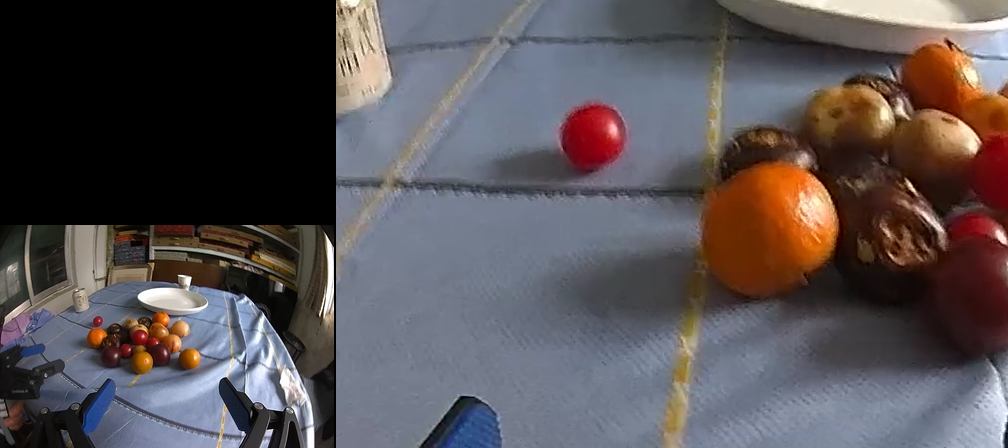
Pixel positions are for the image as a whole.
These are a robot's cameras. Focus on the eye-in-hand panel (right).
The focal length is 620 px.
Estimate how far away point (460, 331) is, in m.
0.198
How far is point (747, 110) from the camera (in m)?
0.322
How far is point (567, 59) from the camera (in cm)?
36.5
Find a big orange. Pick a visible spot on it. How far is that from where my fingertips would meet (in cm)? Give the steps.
Where the fingertips would meet: at (749, 394), depth ≈ 13.1 cm
Big orange: at (768, 227), depth ≈ 19.6 cm
Ahead = object depth - fingertip depth = 19.6 - 13.1 = 6.5 cm
Right of the fingertips ≈ 0.6 cm
Down from the fingertips ≈ -3.7 cm
Distance = √(ahead² + right² + down²) = √(6.5² + 0.6² + (-3.7)²) = 7.5 cm
